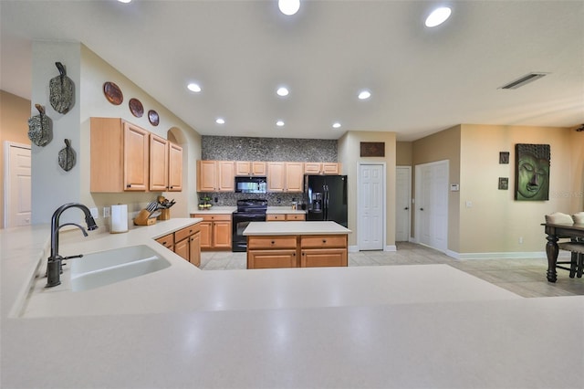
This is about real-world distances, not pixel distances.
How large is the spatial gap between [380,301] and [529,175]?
5738mm

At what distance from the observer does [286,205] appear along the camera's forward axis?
17.7 feet

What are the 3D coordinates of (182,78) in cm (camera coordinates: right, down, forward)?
(-133, -141, 252)

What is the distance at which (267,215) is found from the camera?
4.57m

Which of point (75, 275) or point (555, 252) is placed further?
point (555, 252)

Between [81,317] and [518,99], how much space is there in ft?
16.5

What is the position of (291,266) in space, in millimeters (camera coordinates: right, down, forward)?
(-5, 820, 2383)

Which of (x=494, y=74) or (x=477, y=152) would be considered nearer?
(x=494, y=74)

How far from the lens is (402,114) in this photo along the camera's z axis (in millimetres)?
3680

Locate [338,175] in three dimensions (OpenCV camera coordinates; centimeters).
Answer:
(104, -41, 461)

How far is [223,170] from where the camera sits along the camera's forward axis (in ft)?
16.1

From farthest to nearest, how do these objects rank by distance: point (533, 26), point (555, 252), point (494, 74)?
point (555, 252), point (494, 74), point (533, 26)

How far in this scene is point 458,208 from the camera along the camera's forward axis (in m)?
4.23

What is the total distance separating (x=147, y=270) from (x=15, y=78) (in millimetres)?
3322

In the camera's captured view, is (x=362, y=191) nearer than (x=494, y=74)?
No

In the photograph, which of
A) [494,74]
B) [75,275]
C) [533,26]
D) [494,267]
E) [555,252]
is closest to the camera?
[75,275]

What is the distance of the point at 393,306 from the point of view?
73 cm

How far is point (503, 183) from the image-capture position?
14.0ft

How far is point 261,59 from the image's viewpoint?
2162mm

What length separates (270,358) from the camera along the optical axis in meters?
0.49

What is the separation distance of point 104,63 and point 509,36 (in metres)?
3.97

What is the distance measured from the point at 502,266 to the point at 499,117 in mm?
2738

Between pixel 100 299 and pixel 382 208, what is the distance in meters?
4.80
